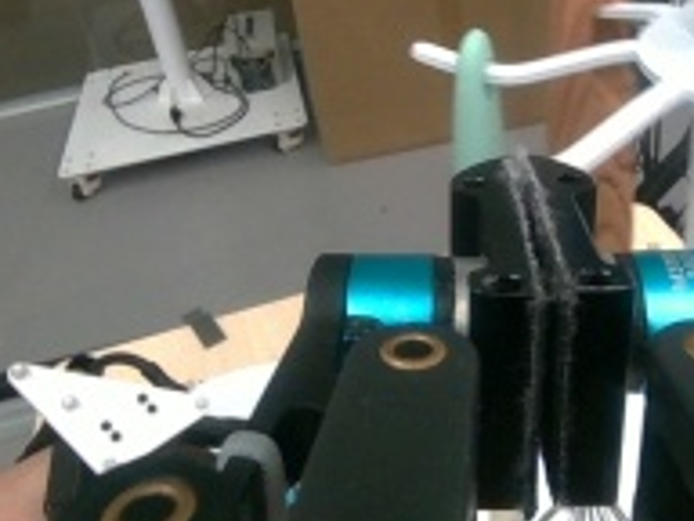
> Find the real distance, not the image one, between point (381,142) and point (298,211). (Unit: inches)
Roughly 12.0 in
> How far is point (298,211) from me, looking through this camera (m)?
Roughly 1.952 m
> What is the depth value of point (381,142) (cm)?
Roughly 206.9 cm
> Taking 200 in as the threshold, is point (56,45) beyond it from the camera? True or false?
False
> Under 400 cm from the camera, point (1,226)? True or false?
True
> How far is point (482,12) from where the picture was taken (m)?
Roughly 1.891 m
